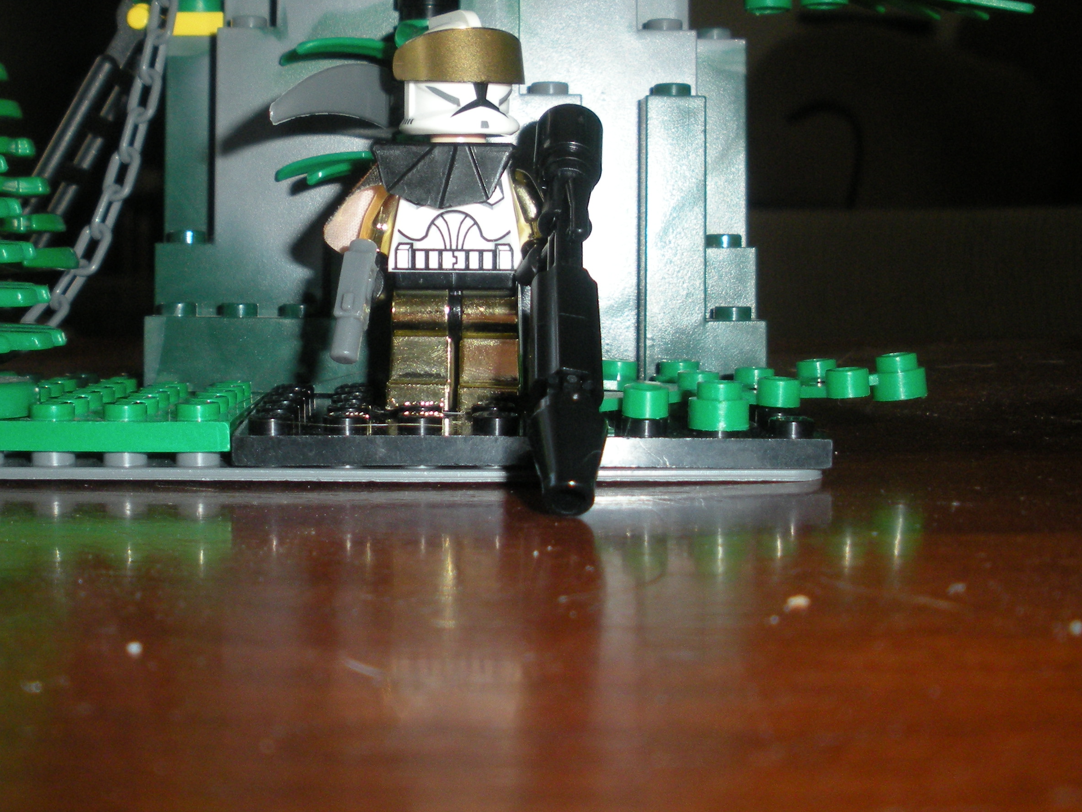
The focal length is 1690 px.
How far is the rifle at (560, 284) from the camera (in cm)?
18.1
